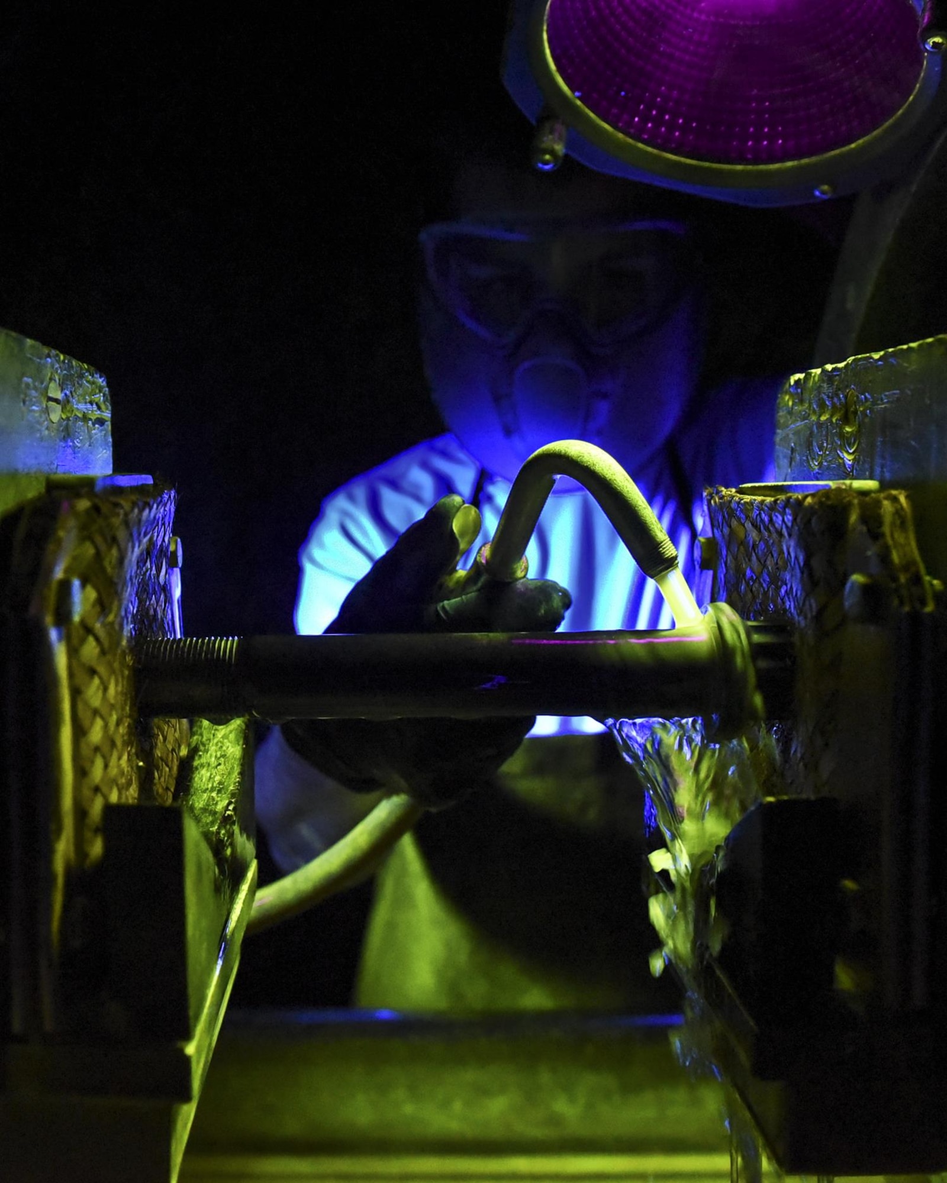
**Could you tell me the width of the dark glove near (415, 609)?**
I'd say 0.115 m.

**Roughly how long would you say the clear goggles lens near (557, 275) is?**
Looks like 0.169 m.

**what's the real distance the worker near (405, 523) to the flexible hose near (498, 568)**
roughly 0.277 m

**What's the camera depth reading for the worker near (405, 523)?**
The depth is 1.044 m.

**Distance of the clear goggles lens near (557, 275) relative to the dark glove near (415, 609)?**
It's about 0.293 m.

